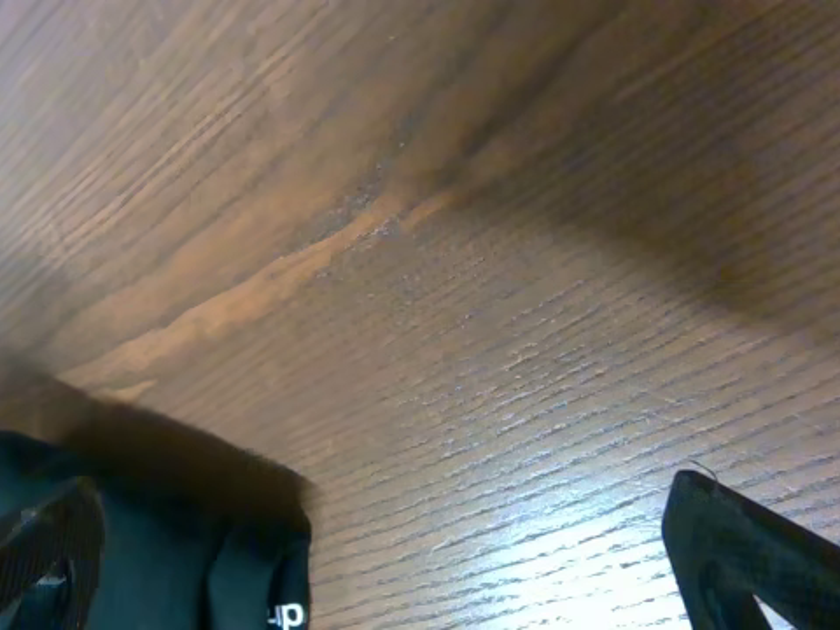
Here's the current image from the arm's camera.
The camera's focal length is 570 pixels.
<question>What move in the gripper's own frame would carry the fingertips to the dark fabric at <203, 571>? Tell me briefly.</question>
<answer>Looks like 68 millimetres to the left, 109 millimetres down and 84 millimetres forward.</answer>
